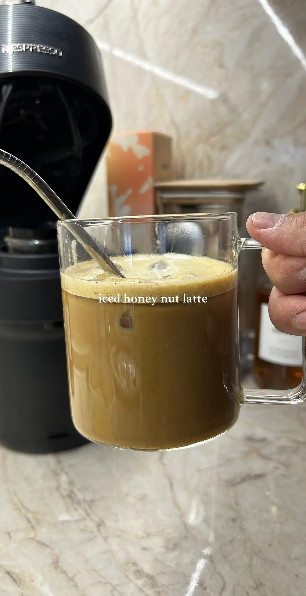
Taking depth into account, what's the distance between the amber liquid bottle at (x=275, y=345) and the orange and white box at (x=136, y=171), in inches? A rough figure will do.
7 inches
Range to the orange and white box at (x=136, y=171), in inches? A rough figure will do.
About 18 inches.
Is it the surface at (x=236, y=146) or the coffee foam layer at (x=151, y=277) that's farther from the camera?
It's the surface at (x=236, y=146).
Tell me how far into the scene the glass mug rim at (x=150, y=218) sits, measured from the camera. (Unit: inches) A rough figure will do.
The camera is 10 inches from the glass mug rim at (x=150, y=218).
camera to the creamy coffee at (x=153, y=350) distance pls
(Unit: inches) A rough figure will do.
The depth is 10 inches.
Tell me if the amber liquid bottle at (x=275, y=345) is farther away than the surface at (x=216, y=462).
yes
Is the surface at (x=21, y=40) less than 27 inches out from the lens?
yes
